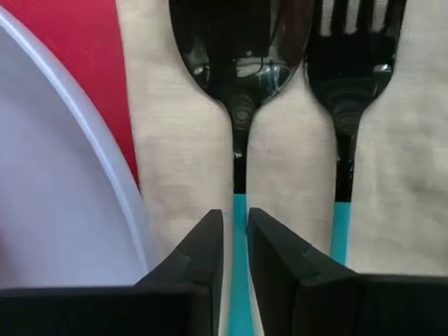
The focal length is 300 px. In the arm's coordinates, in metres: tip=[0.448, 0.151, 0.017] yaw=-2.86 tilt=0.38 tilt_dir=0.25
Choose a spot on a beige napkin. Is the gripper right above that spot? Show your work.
Beige napkin: at (423, 188)
Spot straight below the gripper: (238, 211)
Error right in the picture ~ 0.057 m
Error up in the picture ~ 0.018 m
Picture right, in the arm's axes = (cos(yaw), sin(yaw)) = (cos(-2.86), sin(-2.86)) = (-0.961, -0.278)
Picture up, in the arm's axes = (-sin(yaw), cos(yaw)) = (0.278, -0.961)
Move = error right * picture right + error up * picture up = 0.057 * (-0.961, -0.278) + 0.018 * (0.278, -0.961) = (-0.050, -0.033) m
Goal = tip + move = (0.448, 0.151) + (-0.050, -0.033) = (0.398, 0.118) m
Distance to move = sqrt((-0.050)**2 + (-0.033)**2) = 0.060 m
Lined up (within 0.02 m)? 0.060 >= 0.02, so no
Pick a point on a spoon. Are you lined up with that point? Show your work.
Spoon: at (241, 56)
Spot straight below the gripper: (238, 211)
Error right in the picture ~ -0.002 m
Error up in the picture ~ 0.056 m
Picture right, in the arm's axes = (cos(yaw), sin(yaw)) = (cos(-2.86), sin(-2.86)) = (-0.961, -0.278)
Picture up, in the arm's axes = (-sin(yaw), cos(yaw)) = (0.278, -0.961)
Move = error right * picture right + error up * picture up = -0.002 * (-0.961, -0.278) + 0.056 * (0.278, -0.961) = (0.017, -0.053) m
Goal = tip + move = (0.448, 0.151) + (0.017, -0.053) = (0.465, 0.098) m
Distance to move = sqrt(0.017**2 + (-0.053)**2) = 0.056 m
Lined up (within 0.02 m)? 0.056 >= 0.02, so no
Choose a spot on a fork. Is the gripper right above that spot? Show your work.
Fork: at (355, 65)
Spot straight below the gripper: (238, 211)
Error right in the picture ~ 0.032 m
Error up in the picture ~ 0.053 m
Picture right, in the arm's axes = (cos(yaw), sin(yaw)) = (cos(-2.86), sin(-2.86)) = (-0.961, -0.278)
Picture up, in the arm's axes = (-sin(yaw), cos(yaw)) = (0.278, -0.961)
Move = error right * picture right + error up * picture up = 0.032 * (-0.961, -0.278) + 0.053 * (0.278, -0.961) = (-0.016, -0.060) m
Goal = tip + move = (0.448, 0.151) + (-0.016, -0.060) = (0.432, 0.091) m
Distance to move = sqrt((-0.016)**2 + (-0.060)**2) = 0.062 m
Lined up (within 0.02 m)? 0.062 >= 0.02, so no
